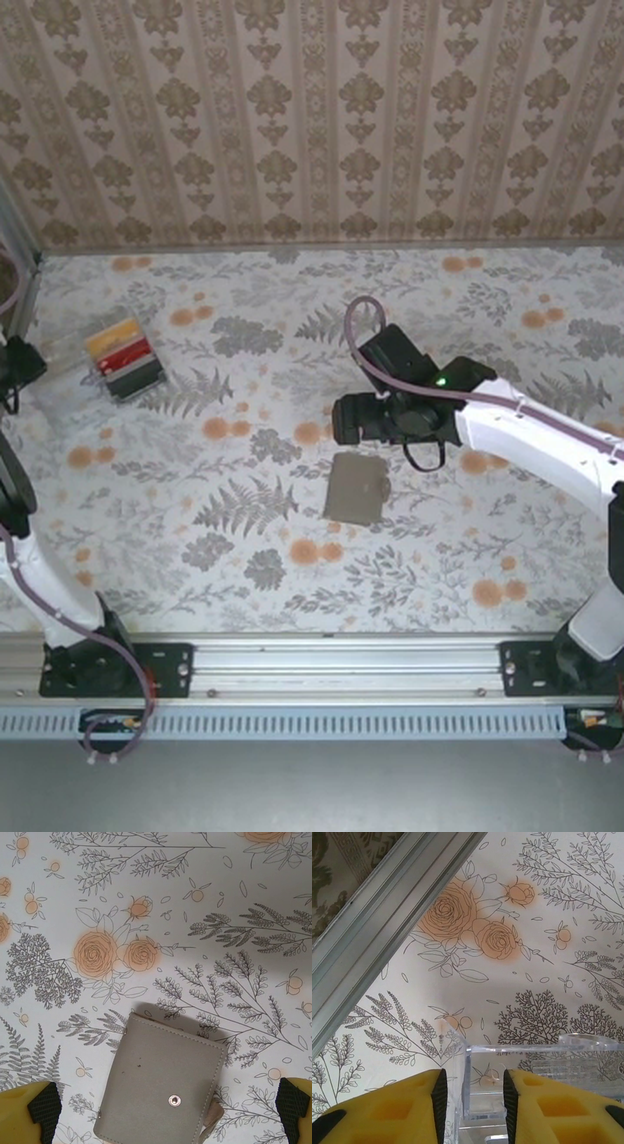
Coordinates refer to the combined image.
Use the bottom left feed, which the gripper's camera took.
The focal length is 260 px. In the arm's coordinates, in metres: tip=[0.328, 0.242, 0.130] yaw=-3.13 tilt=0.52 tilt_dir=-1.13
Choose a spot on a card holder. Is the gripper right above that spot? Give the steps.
Card holder: at (160, 1079)
Going straight down, the gripper lands at: (198, 1044)
Offset right in the image ≈ -0.029 m
Offset up in the image ≈ -0.027 m
Image right, in the arm's axes = (cos(yaw), sin(yaw)) = (cos(-3.13), sin(-3.13)) = (-1.000, -0.012)
Image up, in the arm's axes = (-sin(yaw), cos(yaw)) = (0.012, -1.000)
Move = offset right × image right + offset up × image up = -0.029 × (-1.000, -0.012) + (-0.027) × (0.012, -1.000) = (0.029, 0.027) m
Goal = tip + move = (0.328, 0.242) + (0.029, 0.027) = (0.357, 0.269) m
Distance to move = √(0.029² + 0.027²) = 0.040 m
Lined up (within 0.02 m)? 0.040 ≥ 0.02, so no
